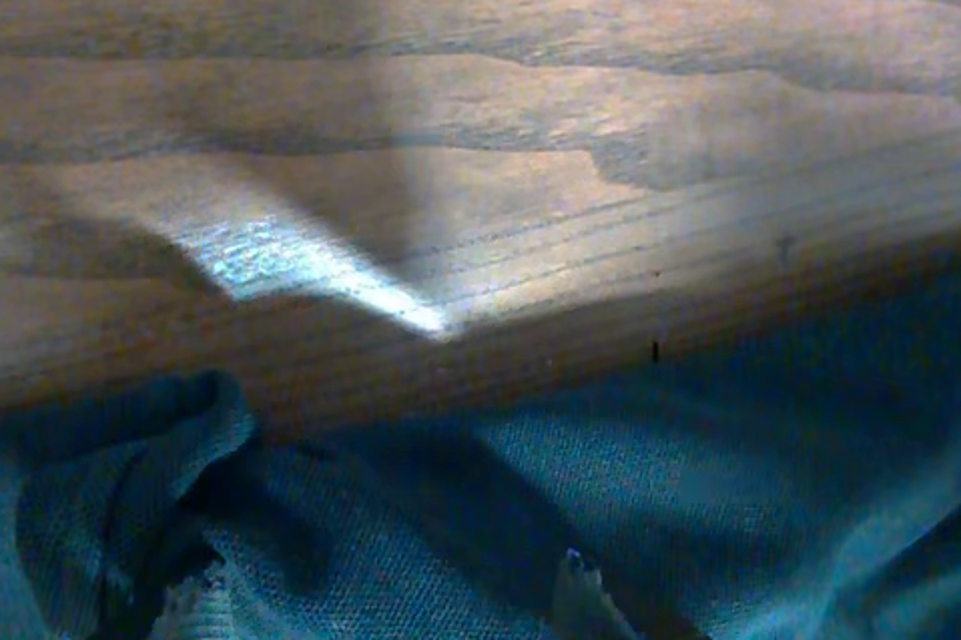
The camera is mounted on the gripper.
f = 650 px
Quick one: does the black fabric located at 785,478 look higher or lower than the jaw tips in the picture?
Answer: Higher
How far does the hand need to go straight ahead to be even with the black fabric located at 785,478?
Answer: 4.2 centimeters
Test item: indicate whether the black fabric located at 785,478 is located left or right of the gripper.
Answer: Right
